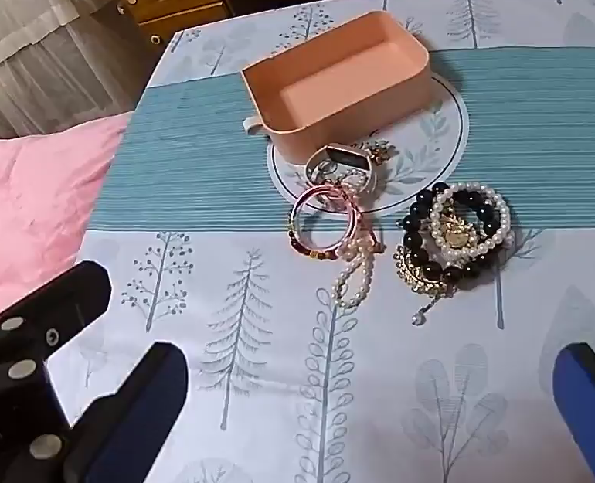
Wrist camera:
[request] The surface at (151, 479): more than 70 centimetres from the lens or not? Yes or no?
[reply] no
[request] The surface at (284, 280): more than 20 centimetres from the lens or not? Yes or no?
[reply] yes
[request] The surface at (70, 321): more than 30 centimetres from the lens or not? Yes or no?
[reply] no
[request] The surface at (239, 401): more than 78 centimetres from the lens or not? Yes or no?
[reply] no
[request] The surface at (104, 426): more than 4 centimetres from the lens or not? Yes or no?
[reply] yes
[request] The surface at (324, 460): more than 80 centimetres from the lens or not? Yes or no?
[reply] no
